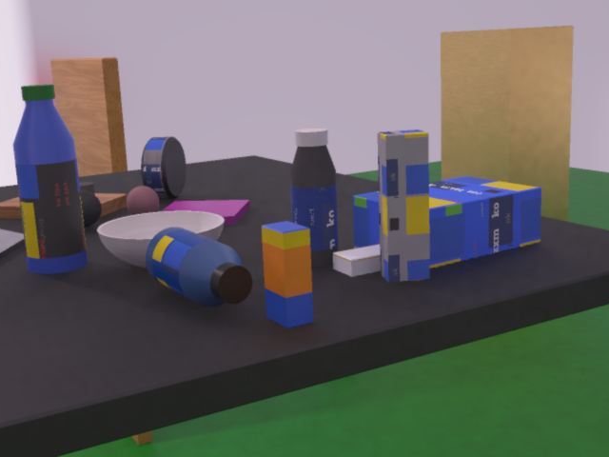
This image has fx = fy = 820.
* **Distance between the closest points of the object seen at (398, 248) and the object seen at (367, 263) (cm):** 0.9
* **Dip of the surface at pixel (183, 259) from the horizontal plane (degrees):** 55
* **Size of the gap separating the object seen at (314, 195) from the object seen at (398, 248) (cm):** 5.8
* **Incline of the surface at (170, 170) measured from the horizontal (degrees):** 90
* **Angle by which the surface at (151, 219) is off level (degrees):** 71
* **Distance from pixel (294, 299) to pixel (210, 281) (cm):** 7.0
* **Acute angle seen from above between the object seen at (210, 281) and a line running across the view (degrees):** 57
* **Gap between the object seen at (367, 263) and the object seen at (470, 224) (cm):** 0.7
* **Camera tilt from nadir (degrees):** 77
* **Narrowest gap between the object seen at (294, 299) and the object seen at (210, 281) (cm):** 1.5
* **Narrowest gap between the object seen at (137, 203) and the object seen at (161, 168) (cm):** 6.4
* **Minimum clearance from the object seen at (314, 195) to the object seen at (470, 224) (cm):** 3.0
